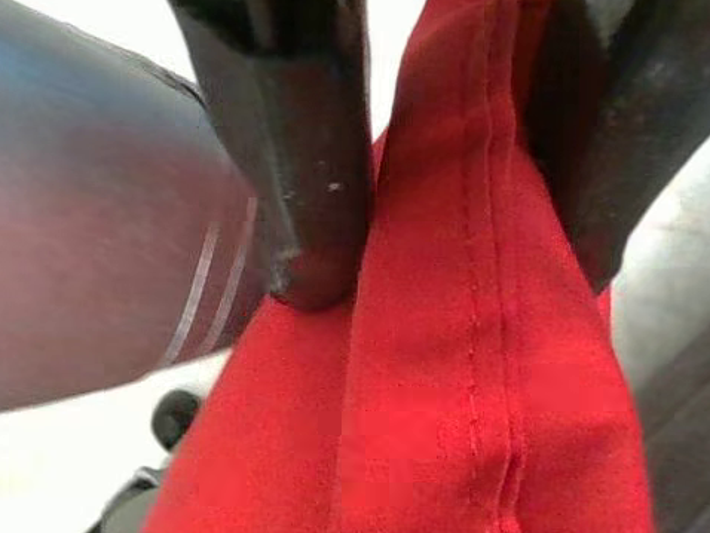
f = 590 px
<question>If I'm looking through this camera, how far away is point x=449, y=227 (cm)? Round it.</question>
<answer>Around 6 cm.</answer>
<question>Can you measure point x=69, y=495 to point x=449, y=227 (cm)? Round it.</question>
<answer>About 74 cm, straight-line.</answer>
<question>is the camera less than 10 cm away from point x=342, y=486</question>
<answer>Yes.</answer>
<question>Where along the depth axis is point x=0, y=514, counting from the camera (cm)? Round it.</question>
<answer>68 cm or so.</answer>
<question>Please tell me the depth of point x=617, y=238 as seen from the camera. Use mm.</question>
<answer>It's 69 mm away.</answer>
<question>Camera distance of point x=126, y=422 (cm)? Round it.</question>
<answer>It's about 67 cm away.</answer>
